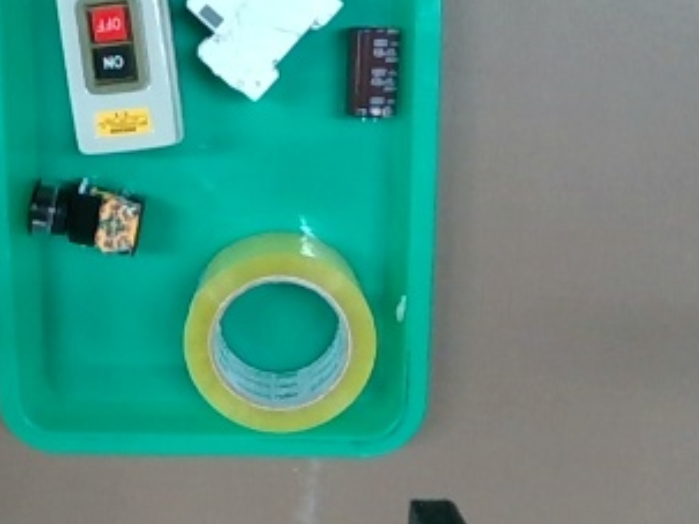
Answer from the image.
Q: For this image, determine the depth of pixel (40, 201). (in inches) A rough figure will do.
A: 20in
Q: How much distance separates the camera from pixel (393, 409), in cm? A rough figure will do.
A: 57cm
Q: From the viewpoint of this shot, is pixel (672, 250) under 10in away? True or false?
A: False
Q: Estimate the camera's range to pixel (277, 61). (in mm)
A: 488mm
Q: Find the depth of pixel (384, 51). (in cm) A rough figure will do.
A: 50cm
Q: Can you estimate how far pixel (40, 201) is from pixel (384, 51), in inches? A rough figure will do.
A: 8in
